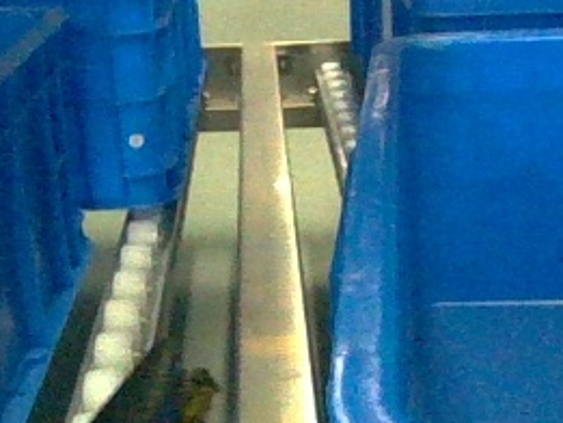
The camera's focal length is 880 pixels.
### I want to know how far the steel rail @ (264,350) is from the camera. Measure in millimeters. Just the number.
457

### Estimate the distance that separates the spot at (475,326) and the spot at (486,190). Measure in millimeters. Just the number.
76

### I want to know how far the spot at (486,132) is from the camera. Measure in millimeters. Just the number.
454

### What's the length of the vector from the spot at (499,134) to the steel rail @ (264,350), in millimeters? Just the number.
166

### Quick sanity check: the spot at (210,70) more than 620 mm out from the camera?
Yes

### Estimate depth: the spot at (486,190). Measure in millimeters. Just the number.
469

